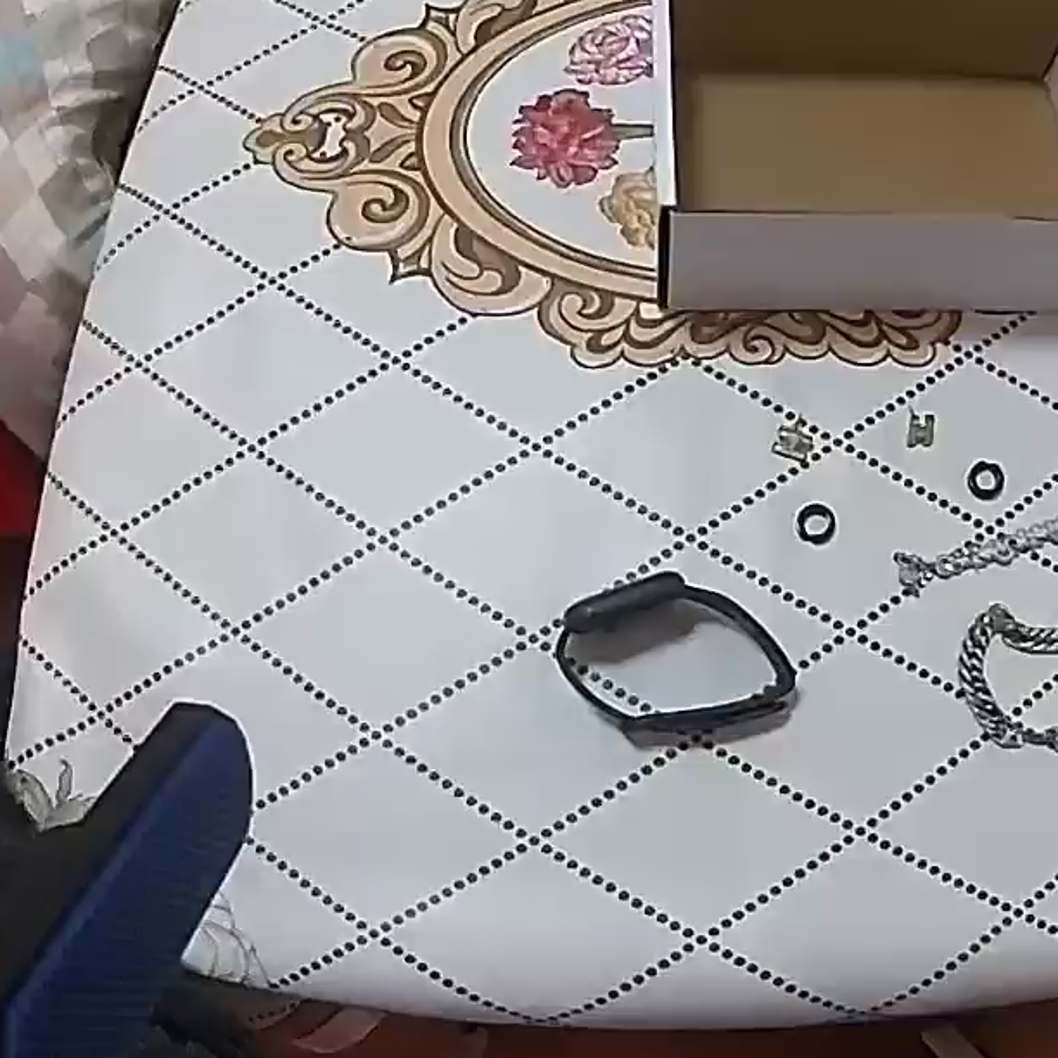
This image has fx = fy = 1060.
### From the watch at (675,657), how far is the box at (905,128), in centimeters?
24 centimeters

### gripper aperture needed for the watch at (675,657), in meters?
0.07 meters

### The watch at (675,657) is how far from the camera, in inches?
14 inches

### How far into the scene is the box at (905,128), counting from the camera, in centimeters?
43 centimeters

